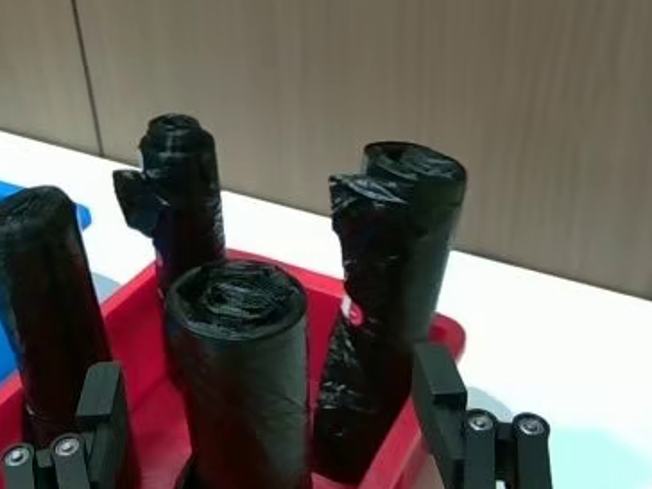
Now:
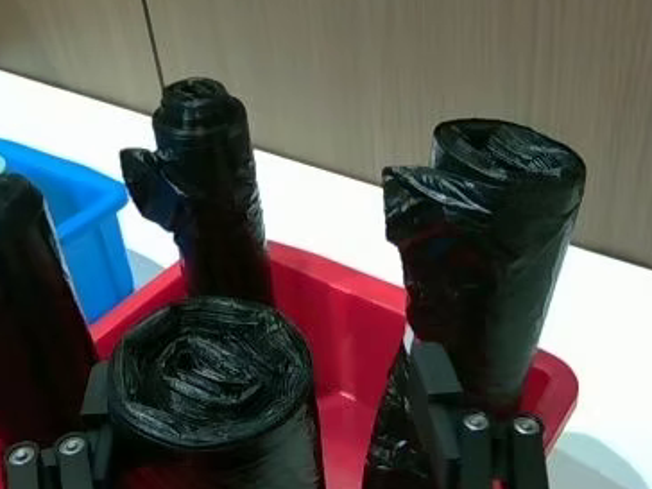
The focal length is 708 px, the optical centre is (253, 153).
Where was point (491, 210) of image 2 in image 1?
[407, 201]
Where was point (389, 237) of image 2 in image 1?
[334, 227]
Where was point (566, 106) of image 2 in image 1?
[446, 138]
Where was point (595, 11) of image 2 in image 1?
[465, 64]
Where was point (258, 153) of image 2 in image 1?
hidden
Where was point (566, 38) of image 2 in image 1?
[445, 85]
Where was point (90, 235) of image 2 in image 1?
hidden
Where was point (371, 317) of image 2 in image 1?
[309, 302]
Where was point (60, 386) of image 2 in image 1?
[83, 352]
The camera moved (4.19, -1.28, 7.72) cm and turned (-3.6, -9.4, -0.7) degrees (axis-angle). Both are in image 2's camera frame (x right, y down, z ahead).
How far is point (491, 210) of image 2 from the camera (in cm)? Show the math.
In image 1: (407, 201)
Lens distortion: small
With the camera's turn undone = (407, 201) rotated by (3.6, 9.4, 0.7) degrees = (533, 160)
Disparity in y = 160 - 210 = -50 px
Pixels from centre = 160 - 153 = 7 px
Depth = (focal length * move down - pixels from centre * move ahead) / disparity = (708 * (-1.28) - 7 * 7.72) / (-50) = (-906.24 - 54.04) / (-50) = -960.28 / (-50) = 19.2 cm
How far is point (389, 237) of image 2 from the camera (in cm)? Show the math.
In image 1: (334, 227)
Lens distortion: small
With the camera's turn undone = (334, 227) rotated by (3.6, 9.4, 0.7) degrees = (454, 186)
Disparity in x = 454 - 389 = 65 px
Pixels from centre = 454 - 253 = 201 px
Depth = (focal length * move right - pixels from centre * move ahead) / disparity = (708 * 4.19 - 201 * 7.72) / 65 = (2966.52 - 1551.72) / 65 = 1414.8 / 65 = 21.8 cm
